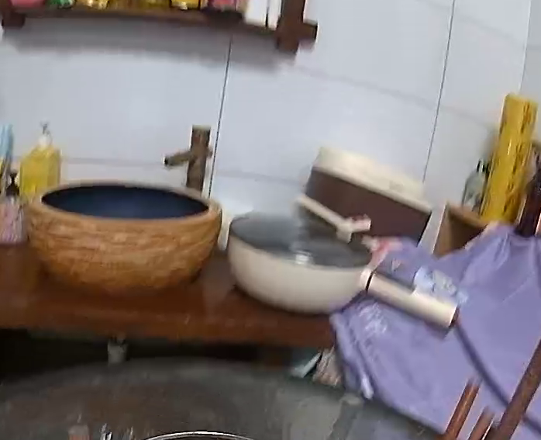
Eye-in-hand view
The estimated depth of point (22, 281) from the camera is 80.2 centimeters.
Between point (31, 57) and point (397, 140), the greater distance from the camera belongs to point (397, 140).
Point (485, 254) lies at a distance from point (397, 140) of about 39.0 centimeters.
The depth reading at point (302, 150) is 123.0 centimeters.
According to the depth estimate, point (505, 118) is 117.7 centimeters from the camera.
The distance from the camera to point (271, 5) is 106.2 centimeters.
